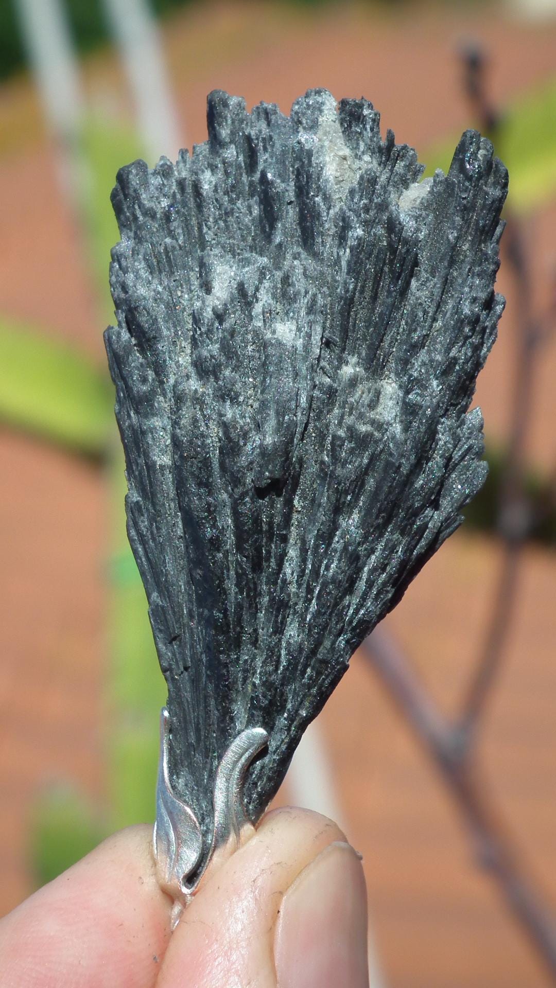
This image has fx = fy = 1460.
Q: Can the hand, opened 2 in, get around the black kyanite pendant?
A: Yes.
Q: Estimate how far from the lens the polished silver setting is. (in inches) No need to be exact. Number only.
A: 5
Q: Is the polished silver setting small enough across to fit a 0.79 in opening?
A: Yes.
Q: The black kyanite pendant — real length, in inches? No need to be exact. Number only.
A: 3
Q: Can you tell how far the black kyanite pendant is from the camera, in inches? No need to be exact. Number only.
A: 5
